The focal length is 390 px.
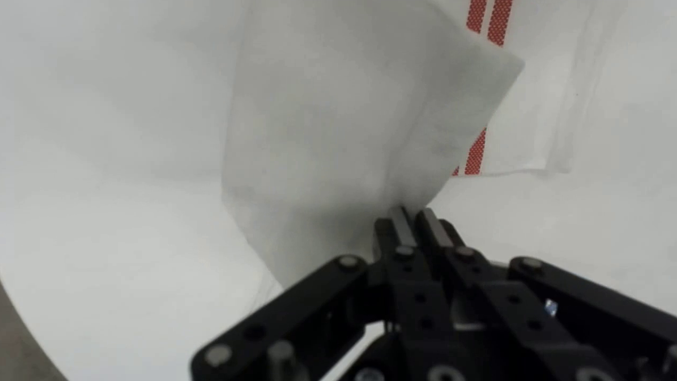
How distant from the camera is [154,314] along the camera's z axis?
297mm

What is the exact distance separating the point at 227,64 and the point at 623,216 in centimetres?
35.3

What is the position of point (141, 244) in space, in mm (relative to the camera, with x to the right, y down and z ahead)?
(-133, 37, 265)

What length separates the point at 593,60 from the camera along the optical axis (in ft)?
0.846

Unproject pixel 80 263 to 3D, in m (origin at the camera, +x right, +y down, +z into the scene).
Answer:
(-0.174, 0.049, 0.265)

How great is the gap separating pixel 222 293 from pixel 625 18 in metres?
0.333

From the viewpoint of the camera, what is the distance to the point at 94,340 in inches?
11.83

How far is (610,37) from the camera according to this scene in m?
0.252

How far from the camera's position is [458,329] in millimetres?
98

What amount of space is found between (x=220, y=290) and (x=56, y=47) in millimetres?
185

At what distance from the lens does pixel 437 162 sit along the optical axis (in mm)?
172

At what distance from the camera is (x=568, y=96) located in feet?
0.879

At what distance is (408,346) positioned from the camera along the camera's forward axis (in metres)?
0.080

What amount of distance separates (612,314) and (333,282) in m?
0.073

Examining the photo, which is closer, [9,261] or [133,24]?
[133,24]

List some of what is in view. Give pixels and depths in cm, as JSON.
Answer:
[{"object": "towel", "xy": [327, 127], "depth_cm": 20.4}]

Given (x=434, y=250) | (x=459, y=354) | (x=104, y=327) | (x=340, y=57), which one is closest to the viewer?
(x=459, y=354)

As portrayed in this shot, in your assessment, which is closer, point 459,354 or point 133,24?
point 459,354
